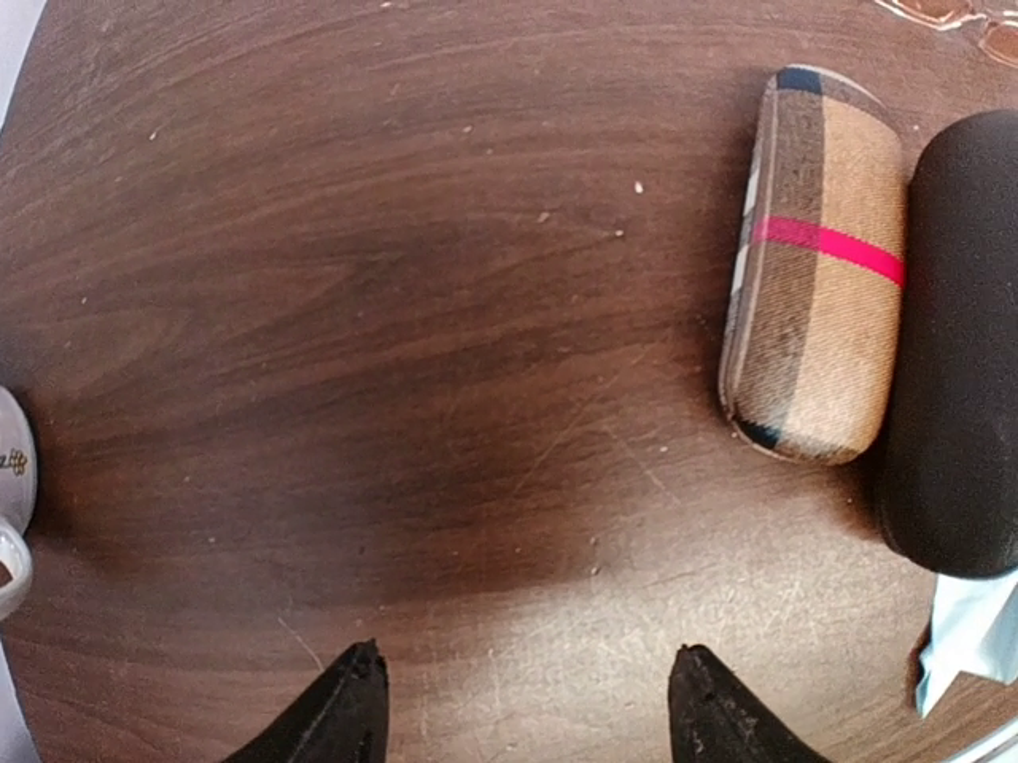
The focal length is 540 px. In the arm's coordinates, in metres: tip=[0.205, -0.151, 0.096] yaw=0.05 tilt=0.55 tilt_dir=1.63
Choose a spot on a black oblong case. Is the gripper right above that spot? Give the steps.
Black oblong case: pixel (948, 476)
Where the gripper would land: (528, 580)
Error right in the image ≈ 0.121 m
Error up in the image ≈ 0.034 m
Image right, in the arm's axes = (cos(yaw), sin(yaw)) = (cos(0.05), sin(0.05)) = (0.999, 0.050)
Image up, in the arm's axes = (-sin(yaw), cos(yaw)) = (-0.050, 0.999)
Move = error right · image right + error up · image up = 0.121 · (0.999, 0.050) + 0.034 · (-0.050, 0.999) = (0.119, 0.040) m
New position = tip + move = (0.205, -0.151) + (0.119, 0.040) = (0.324, -0.111) m
Distance to move = √(0.119² + 0.040²) = 0.126 m
Lined up (within 0.02 m)? 0.126 ≥ 0.02, so no
